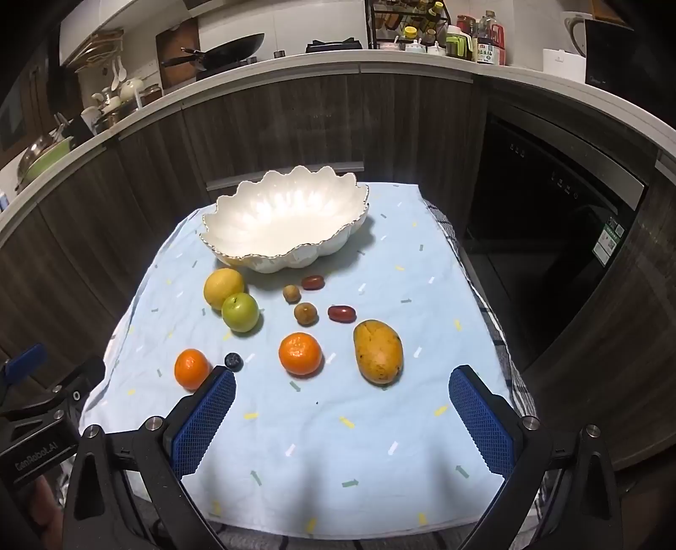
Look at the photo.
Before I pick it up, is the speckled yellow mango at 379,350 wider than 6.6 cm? No.
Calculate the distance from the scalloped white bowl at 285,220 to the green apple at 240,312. approx 24.2 cm
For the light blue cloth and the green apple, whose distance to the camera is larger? The farther one is the green apple.
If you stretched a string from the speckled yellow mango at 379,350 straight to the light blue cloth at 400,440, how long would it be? About 9.1 cm.
